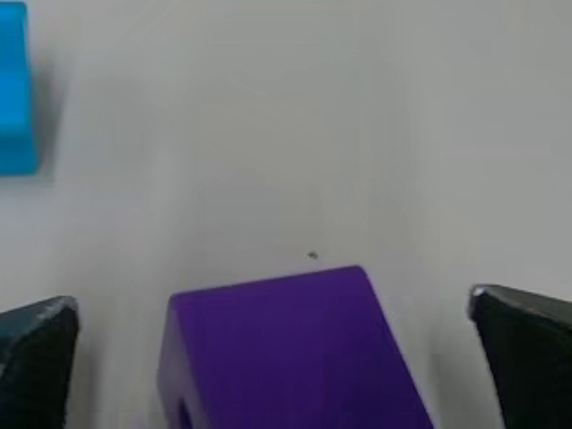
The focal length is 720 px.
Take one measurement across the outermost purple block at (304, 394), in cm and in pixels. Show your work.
True span ≈ 3.6 cm
Edges: (170, 428), (408, 369)
Apparent span = √((408 - 170)² + (428 - 369)²) = 245 px
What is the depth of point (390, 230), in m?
0.15
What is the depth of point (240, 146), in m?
0.15
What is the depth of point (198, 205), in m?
0.14
